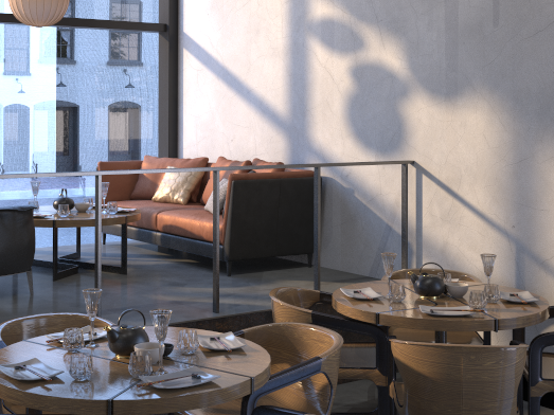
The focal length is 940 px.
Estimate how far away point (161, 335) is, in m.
3.388
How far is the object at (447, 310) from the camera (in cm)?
447.1
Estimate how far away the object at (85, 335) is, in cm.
393.4
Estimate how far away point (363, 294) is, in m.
4.864
